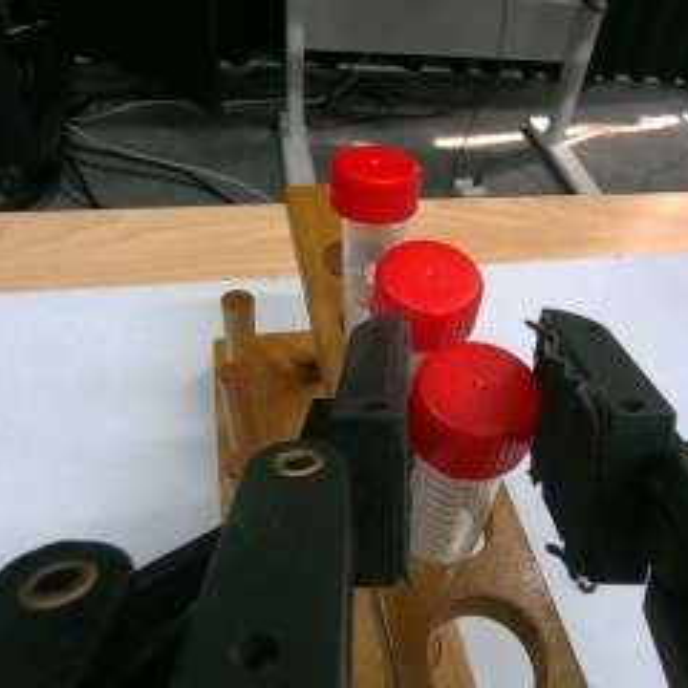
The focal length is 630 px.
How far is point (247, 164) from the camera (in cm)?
156.3
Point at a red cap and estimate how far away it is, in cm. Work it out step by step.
Position in the image: (477, 397)
Endpoints: (464, 476), (486, 345)
Size in the image = sqrt((486 - 464)^2 + (476 - 345)^2) = 133 px
Physical size ≈ 2.0 cm
Depth = focal length * physical size / size in the image = 630 * 2.0 / 133 = 9.5 cm
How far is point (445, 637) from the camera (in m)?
0.184
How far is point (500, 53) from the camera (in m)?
1.637
